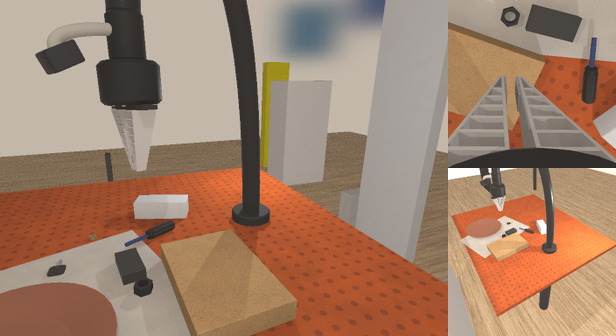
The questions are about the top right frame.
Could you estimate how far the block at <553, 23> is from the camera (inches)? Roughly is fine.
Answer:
It's about 12 in away.
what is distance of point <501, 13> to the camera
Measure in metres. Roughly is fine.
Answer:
Its depth is about 0.31 m.
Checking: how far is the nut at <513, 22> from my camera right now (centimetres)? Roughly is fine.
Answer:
30 cm from the camera.
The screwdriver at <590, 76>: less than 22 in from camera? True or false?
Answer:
true
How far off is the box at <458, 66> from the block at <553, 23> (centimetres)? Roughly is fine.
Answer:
Around 15 cm, point to point.
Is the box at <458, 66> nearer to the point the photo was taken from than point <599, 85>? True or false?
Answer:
true
